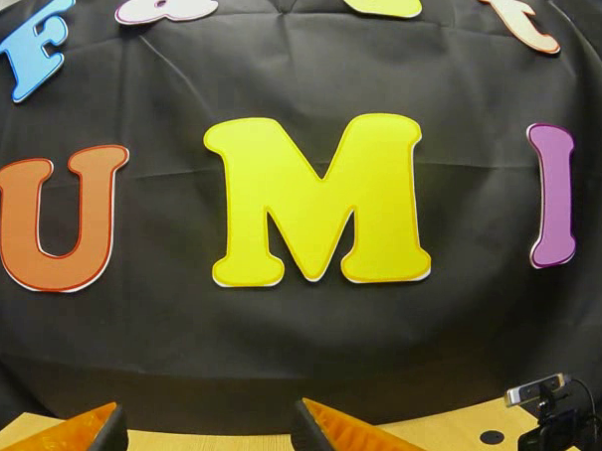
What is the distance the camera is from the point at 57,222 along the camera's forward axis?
40.6 cm

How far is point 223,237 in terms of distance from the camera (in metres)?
0.44

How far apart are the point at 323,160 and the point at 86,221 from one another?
37.6 cm

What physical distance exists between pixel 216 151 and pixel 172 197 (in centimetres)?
9.9

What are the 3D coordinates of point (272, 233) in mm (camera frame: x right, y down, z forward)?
(-40, 13, 445)

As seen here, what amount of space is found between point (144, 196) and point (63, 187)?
0.16 m

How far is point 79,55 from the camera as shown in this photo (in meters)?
0.42

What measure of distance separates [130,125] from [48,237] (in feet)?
0.83

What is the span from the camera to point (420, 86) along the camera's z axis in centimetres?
47.4

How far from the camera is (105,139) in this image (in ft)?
1.41

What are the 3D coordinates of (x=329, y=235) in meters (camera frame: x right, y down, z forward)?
(0.041, 0.016, 0.452)

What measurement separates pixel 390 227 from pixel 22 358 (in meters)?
0.70

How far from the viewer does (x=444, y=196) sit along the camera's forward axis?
47.7 centimetres

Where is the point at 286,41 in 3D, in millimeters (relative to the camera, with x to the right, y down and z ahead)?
(0, -356, 460)

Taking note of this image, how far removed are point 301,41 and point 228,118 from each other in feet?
0.70

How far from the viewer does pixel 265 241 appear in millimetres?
443

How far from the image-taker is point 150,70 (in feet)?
1.45

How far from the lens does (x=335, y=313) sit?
45.4 centimetres
